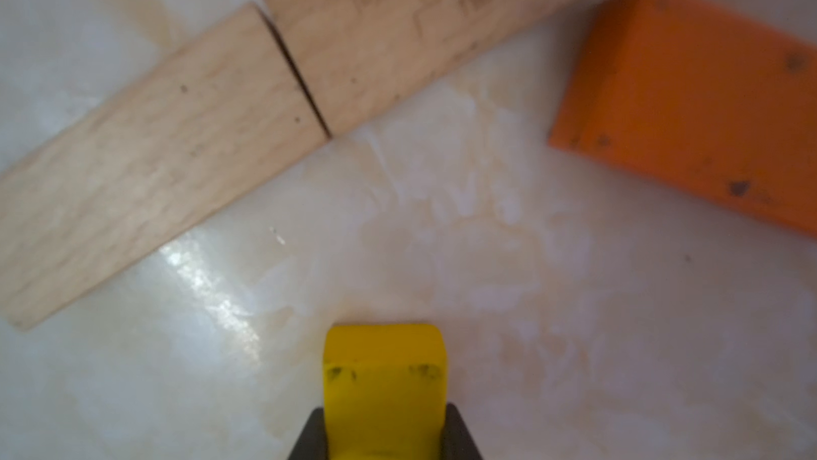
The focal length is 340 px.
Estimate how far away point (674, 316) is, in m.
0.095
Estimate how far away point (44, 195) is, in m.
0.064
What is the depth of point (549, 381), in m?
0.100
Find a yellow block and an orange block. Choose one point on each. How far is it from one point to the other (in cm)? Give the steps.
Yellow block: at (384, 365), depth ~ 7.5 cm
Orange block: at (704, 102), depth ~ 6.4 cm
Offset in the image plane ~ 7.8 cm
Depth offset = 7.5 - 6.4 = 1.1 cm
Straight-line distance = sqrt(offset in the image plane**2 + depth offset**2) = sqrt(7.8**2 + 1.1**2) = 7.9 cm
